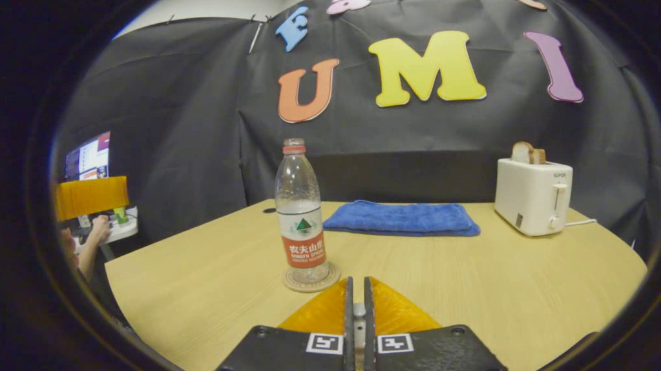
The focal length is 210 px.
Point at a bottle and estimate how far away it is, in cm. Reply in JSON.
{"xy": [296, 181], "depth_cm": 23.5}
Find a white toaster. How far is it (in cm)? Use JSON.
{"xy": [531, 184], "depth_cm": 31.3}
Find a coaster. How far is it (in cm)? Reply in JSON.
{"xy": [302, 288], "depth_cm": 26.1}
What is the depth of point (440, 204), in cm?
57.7
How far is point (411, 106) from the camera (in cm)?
60.7
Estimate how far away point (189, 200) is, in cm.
72.2
